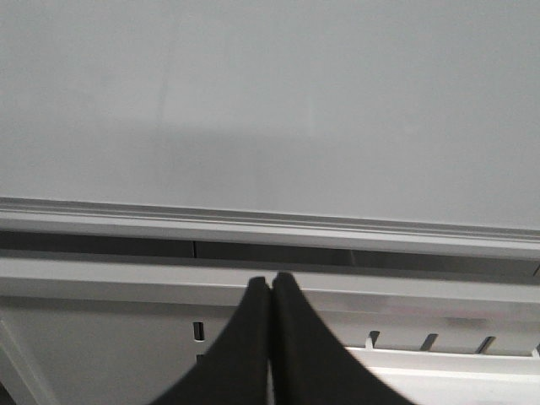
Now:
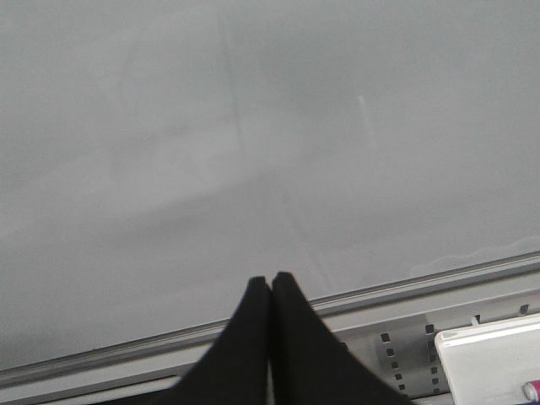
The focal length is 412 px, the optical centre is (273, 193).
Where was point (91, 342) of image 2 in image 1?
out of view
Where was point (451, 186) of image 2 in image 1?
[398, 157]
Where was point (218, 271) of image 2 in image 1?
[79, 163]
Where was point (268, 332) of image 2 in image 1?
on the gripper
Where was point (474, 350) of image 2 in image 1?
hidden
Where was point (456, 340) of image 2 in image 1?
hidden
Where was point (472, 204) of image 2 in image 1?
[411, 191]
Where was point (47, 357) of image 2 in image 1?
out of view
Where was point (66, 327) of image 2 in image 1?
out of view
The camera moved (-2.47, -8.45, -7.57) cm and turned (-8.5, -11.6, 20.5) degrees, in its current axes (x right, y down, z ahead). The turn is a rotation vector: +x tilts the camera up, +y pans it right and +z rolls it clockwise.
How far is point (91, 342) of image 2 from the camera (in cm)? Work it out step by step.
Match in image 1: out of view, so can't triangulate
Depth ≈ 37.9 cm
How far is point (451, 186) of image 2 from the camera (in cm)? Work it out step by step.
Match in image 1: (398, 157)
Lens distortion: small
Corrected for the turn = (398, 157) rotated by (8.5, 11.6, -20.5) degrees = (465, 26)
Parallax in y = 26 − 186 = -160 px
Pixels from centre = 26 − 193 = -167 px
Depth = (focal length × move down − pixels from centre × move ahead) / parallax = (412 × (-8.45) − (-167) × (-7.57)) / (-160) = (-3481.4 − 1264.19) / (-160) = -4745.59 / (-160) = 29.7 cm
